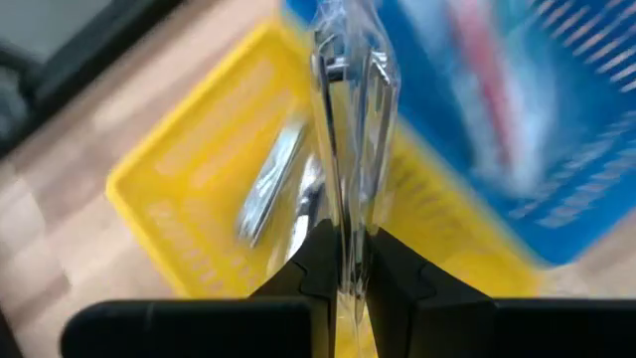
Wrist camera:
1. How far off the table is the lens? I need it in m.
It's 0.176 m up.
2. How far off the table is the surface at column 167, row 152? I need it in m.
Its height is 0.040 m.
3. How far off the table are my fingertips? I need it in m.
The drop is 0.066 m.
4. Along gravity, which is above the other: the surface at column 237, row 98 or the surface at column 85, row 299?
The surface at column 237, row 98 is higher.
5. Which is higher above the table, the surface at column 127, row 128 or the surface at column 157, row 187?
The surface at column 157, row 187 is higher.
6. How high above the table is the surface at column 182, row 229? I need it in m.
It's 0.030 m up.
